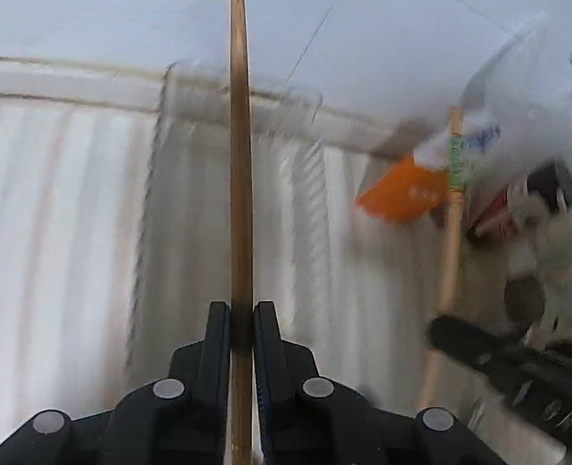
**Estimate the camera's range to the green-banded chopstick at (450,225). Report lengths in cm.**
around 31.3 cm

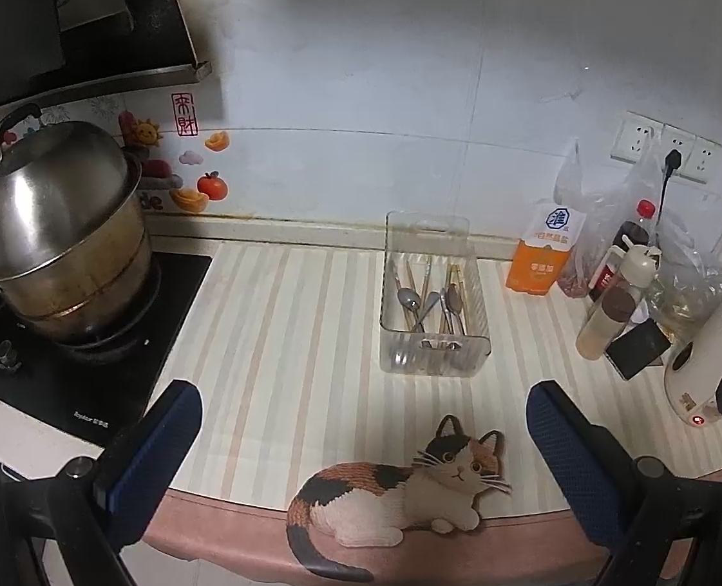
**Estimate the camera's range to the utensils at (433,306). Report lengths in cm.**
around 64.8 cm

